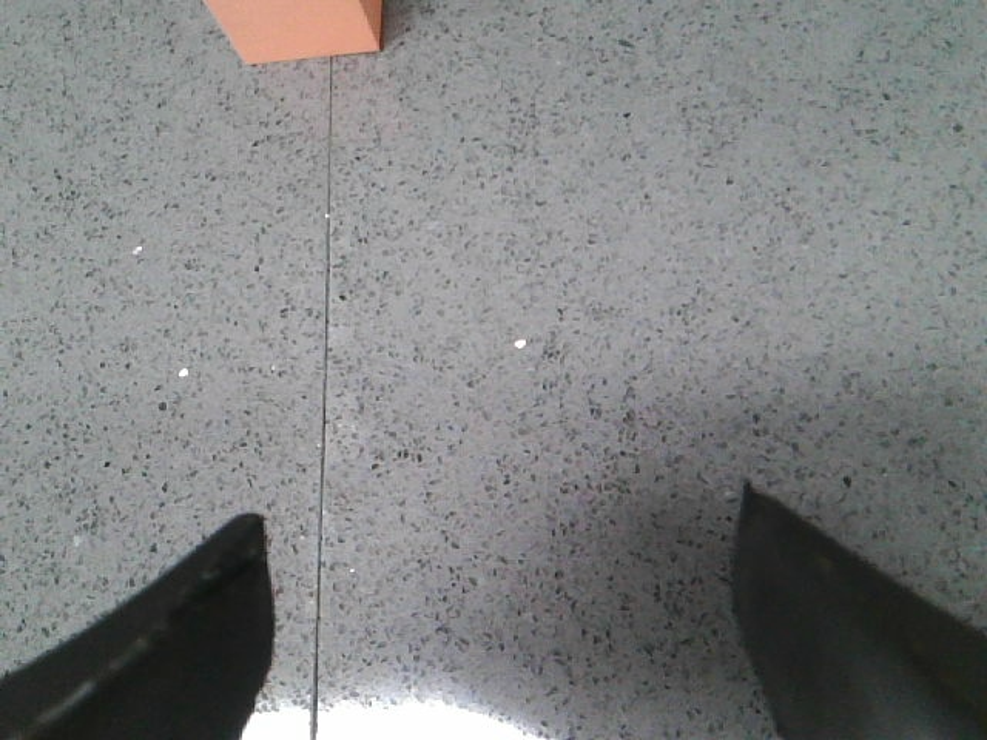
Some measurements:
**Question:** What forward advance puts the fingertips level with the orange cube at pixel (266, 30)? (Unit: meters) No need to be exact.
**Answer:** Close to 0.24 m.

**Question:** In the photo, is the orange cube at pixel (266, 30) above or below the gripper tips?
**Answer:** The orange cube at pixel (266, 30) appears above the gripper tips in the photo.

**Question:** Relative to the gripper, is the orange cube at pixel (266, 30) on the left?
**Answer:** yep

